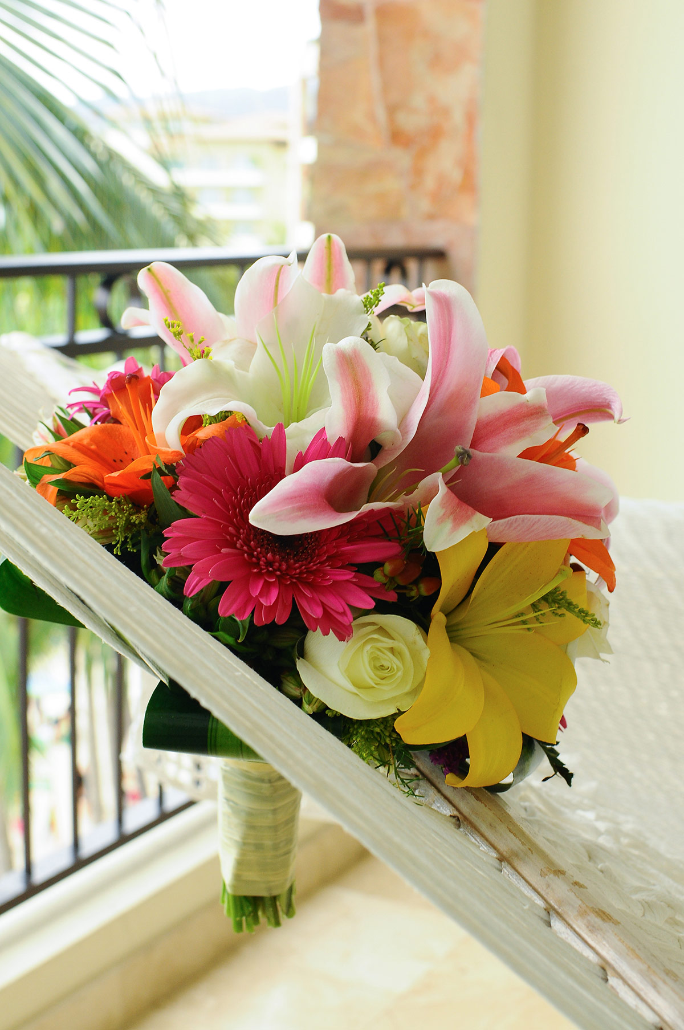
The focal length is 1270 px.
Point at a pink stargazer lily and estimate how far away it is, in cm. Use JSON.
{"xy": [445, 447], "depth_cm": 58.1}
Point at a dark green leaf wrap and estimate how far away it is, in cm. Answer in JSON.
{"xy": [188, 727], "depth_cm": 56.8}
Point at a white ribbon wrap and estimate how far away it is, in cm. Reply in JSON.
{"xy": [256, 828], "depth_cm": 66.8}
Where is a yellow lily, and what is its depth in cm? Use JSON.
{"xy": [497, 655], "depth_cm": 59.5}
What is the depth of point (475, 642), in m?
0.598
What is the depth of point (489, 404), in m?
0.578
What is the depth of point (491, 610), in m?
0.591
